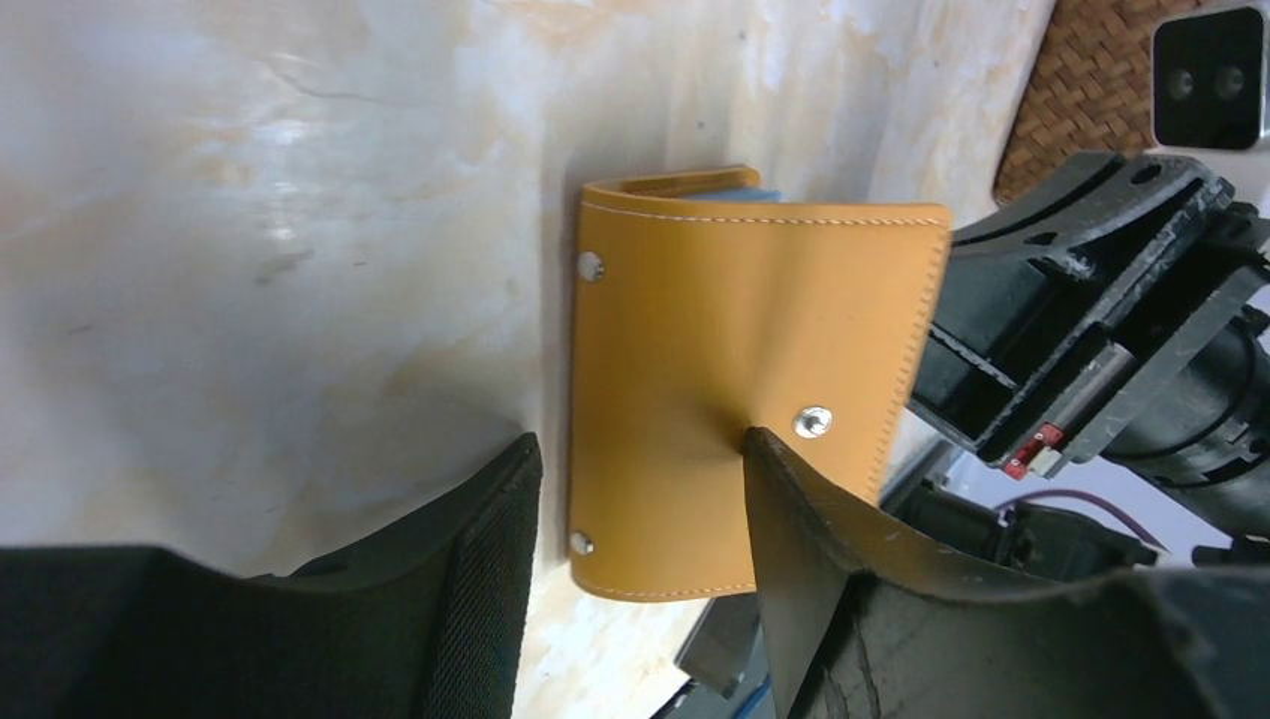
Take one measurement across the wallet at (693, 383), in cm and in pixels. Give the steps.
Real size ~ 8.1 cm
Edge pixels: (573, 380), (909, 391)
Size in pixels = sqrt((909 - 573)**2 + (391 - 380)**2) = 336 px
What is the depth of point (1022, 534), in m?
0.45
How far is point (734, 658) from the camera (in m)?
0.30
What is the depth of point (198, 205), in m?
0.09
